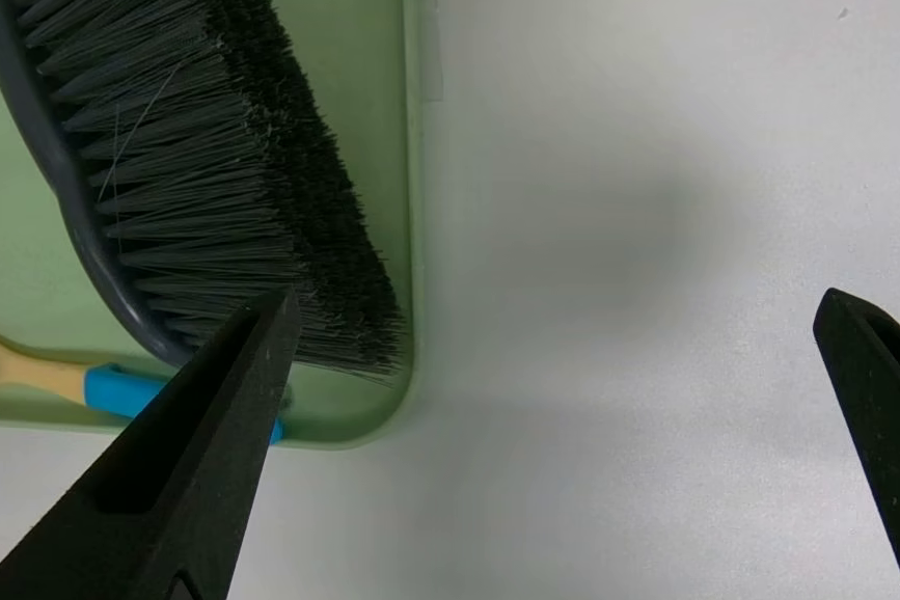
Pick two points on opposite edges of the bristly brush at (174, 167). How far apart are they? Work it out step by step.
True span ≈ 7.9 cm
Edges: (65, 221), (314, 98)
Span in the image = sqrt((314 - 65)^2 + (221 - 98)^2) = 278 px
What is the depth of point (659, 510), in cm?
22.1
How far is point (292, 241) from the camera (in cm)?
16.8
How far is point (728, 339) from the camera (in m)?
0.208
